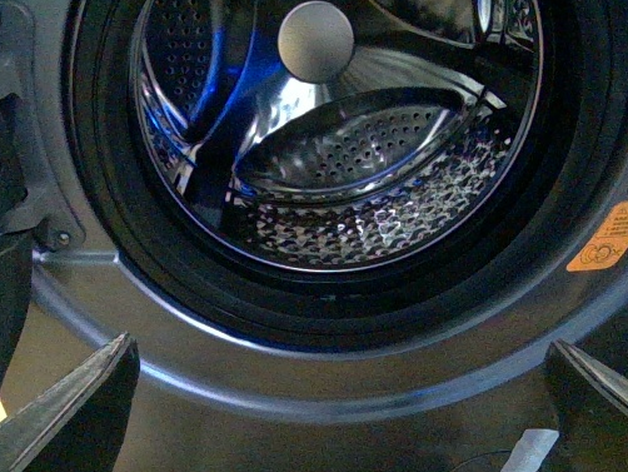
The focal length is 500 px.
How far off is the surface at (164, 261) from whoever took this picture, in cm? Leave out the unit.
39.8
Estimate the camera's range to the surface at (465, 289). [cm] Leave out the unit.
44.1
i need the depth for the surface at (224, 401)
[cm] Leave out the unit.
45.9
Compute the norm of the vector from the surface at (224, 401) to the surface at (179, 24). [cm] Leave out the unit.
47.2
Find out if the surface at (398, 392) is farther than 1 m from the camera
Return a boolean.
False
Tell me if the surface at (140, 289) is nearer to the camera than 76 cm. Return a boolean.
True
